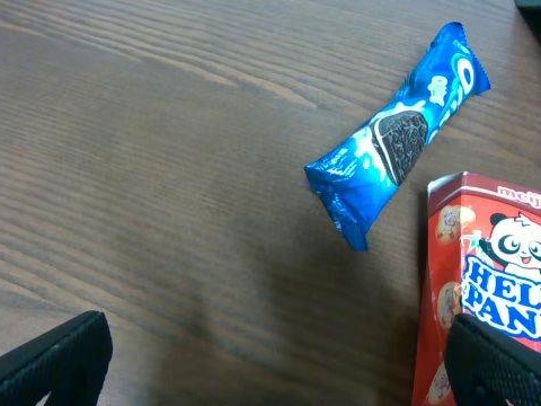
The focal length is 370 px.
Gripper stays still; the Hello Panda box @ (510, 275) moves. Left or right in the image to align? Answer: left
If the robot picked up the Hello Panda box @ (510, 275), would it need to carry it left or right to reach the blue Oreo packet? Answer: left
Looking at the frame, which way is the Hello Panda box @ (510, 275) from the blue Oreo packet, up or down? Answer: down
